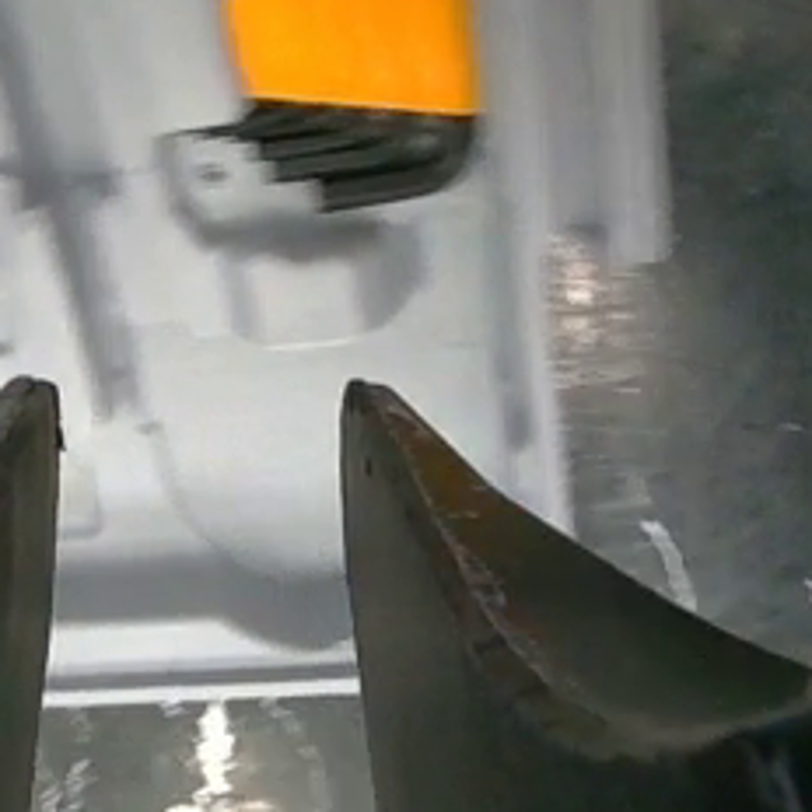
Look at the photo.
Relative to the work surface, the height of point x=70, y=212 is 0.6 inches.
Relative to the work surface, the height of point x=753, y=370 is 0.0 inches.
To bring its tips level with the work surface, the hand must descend 3.4 inches.
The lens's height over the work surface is 8.4 inches.
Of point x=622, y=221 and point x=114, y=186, point x=622, y=221 is higher.
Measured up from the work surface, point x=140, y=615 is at 0.7 inches.
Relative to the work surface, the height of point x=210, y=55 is 0.7 inches.
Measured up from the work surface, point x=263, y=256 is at 0.7 inches.
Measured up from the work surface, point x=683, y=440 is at 0.0 inches.
